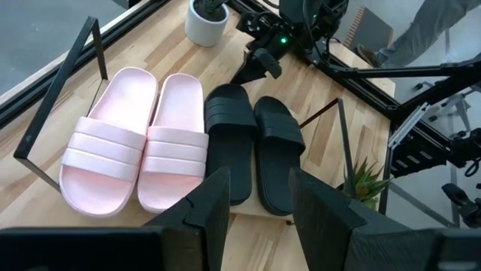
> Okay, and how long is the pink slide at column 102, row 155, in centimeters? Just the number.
24.3
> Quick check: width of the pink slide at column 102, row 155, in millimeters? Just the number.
95
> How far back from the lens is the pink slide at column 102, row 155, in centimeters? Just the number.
33.1
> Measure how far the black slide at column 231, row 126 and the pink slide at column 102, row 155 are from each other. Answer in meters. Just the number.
0.201
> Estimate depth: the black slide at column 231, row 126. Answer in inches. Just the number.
16.7
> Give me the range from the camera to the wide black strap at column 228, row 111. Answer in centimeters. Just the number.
43.6
